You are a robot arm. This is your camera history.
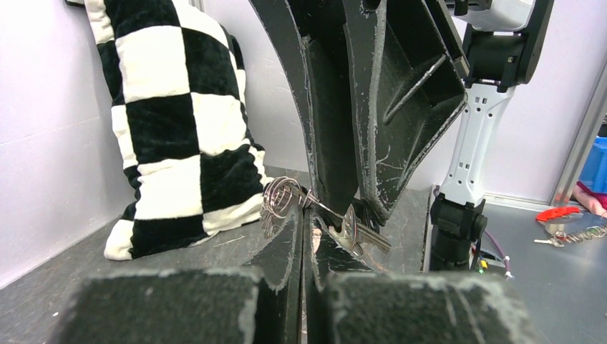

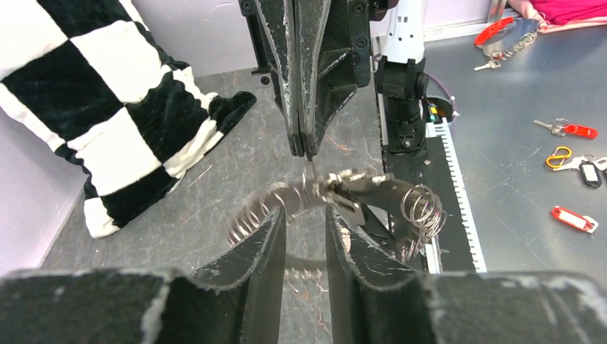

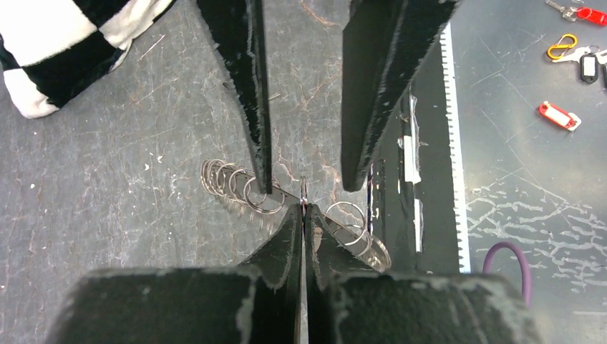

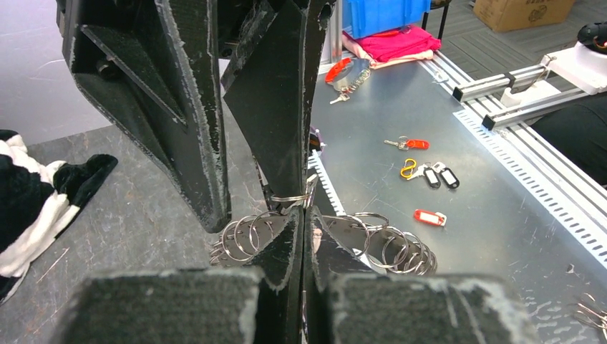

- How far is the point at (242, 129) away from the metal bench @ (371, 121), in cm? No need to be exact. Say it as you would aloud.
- Sixty-one centimetres.
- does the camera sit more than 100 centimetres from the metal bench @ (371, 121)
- No.
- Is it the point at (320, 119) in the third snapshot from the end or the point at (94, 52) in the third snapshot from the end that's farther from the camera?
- The point at (94, 52) in the third snapshot from the end.
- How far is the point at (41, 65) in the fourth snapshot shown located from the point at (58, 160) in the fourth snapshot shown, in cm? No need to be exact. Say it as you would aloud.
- Twenty-one centimetres.
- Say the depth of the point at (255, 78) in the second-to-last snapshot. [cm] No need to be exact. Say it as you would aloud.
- Eight centimetres.
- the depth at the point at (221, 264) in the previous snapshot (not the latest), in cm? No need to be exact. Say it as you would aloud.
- Forty-four centimetres.
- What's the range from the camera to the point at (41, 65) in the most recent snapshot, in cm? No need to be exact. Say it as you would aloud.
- Sixty-eight centimetres.
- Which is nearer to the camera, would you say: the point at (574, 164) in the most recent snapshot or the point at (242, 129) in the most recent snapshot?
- The point at (242, 129) in the most recent snapshot.
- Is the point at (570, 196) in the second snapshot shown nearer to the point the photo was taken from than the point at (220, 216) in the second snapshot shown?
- Yes.
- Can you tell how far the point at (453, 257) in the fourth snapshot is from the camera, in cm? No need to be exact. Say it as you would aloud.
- Fifty centimetres.
